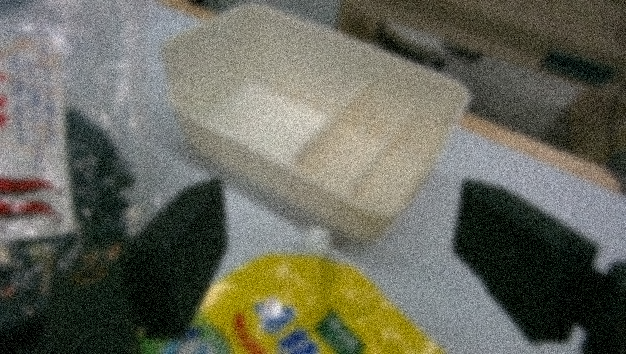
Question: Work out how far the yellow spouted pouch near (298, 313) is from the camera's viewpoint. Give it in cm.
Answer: 20.7

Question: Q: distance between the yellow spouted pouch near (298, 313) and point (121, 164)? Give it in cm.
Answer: 20.0

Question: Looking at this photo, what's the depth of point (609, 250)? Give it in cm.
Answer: 28.8

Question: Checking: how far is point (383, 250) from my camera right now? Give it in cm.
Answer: 25.8

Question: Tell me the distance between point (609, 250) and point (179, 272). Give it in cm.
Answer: 37.2

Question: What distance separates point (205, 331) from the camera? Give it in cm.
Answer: 18.6

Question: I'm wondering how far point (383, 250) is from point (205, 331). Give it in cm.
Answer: 14.2

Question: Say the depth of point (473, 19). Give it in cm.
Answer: 116.6

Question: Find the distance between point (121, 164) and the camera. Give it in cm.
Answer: 27.9

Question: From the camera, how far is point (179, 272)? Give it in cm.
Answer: 6.7

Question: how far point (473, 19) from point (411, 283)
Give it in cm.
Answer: 124.5

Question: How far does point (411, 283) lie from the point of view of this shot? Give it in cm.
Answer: 24.1

